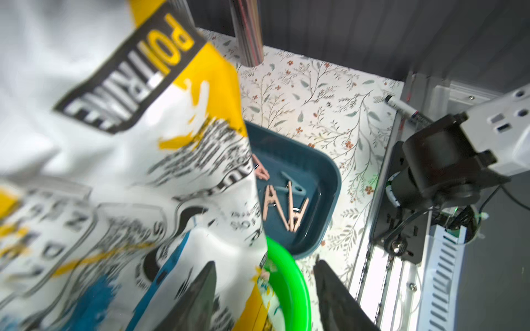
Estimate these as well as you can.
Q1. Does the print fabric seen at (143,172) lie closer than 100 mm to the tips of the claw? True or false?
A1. True

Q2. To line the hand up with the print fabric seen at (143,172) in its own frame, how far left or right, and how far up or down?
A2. Left: 58 mm; up: 45 mm

